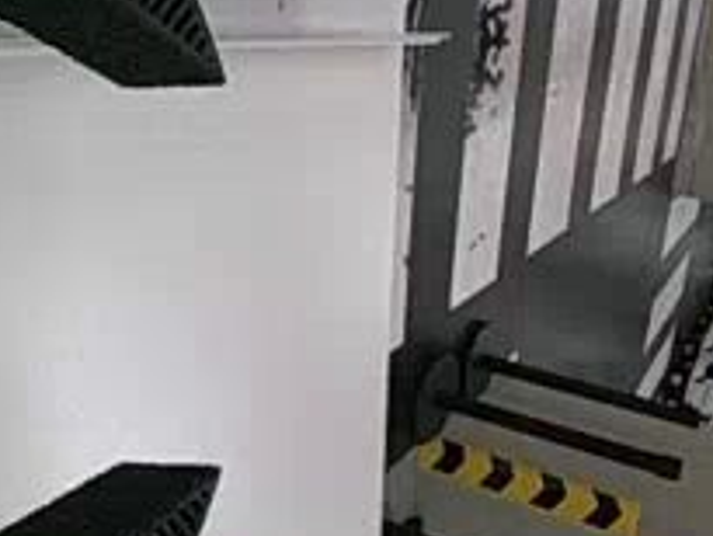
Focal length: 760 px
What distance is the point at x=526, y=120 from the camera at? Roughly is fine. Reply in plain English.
Close to 286 centimetres.
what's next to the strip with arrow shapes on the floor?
two dark bars
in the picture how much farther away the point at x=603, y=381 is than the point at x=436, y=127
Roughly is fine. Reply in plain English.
313 centimetres.
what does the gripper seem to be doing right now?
it seems to be hovering open over a bare white surface, not holding anything.
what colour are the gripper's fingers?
black
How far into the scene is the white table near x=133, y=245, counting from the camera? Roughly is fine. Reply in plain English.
Roughly 40 centimetres from the viewpoint.
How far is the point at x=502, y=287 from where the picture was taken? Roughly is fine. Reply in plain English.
305 centimetres, roughly.
